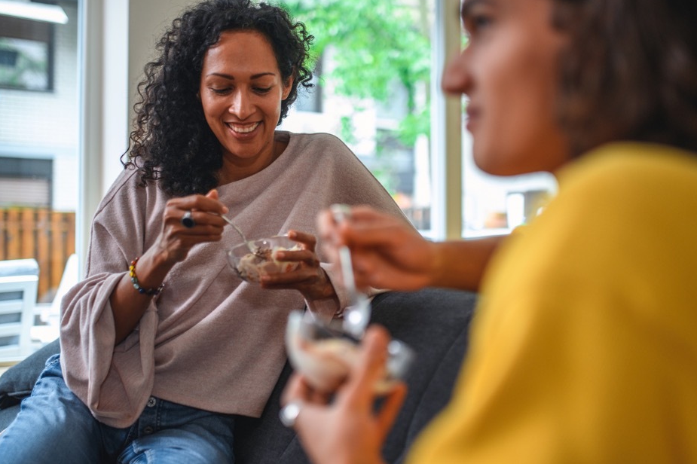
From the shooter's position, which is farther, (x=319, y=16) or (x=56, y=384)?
(x=319, y=16)

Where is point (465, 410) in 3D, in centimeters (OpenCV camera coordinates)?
(8, 13, 53)

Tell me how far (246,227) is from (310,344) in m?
1.15

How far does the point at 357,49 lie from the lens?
5.11 m

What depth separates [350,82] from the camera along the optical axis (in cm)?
507

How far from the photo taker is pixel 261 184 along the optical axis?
6.33 ft

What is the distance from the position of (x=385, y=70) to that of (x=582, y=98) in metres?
4.56

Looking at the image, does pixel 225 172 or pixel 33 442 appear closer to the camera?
pixel 33 442

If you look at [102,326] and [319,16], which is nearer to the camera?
[102,326]

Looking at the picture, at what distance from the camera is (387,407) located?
728 mm

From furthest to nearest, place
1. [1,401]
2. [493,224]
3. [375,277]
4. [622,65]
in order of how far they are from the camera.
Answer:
[493,224], [1,401], [375,277], [622,65]

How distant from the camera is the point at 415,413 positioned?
1.39 meters

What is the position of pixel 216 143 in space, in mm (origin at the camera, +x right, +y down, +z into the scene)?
(-358, -240, 1998)

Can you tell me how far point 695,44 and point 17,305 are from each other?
3201mm

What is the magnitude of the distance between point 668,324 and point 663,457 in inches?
3.6

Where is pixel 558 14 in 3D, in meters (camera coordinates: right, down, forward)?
(0.20, -0.20, 0.69)

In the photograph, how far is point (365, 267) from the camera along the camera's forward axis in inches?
42.9

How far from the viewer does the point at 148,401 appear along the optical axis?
1684mm

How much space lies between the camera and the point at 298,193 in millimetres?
1931

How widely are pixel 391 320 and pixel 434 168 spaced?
9.07ft

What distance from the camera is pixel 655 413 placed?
0.49 m

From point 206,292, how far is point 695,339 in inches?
57.0

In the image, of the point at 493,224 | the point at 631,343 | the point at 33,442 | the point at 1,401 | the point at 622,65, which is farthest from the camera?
the point at 493,224
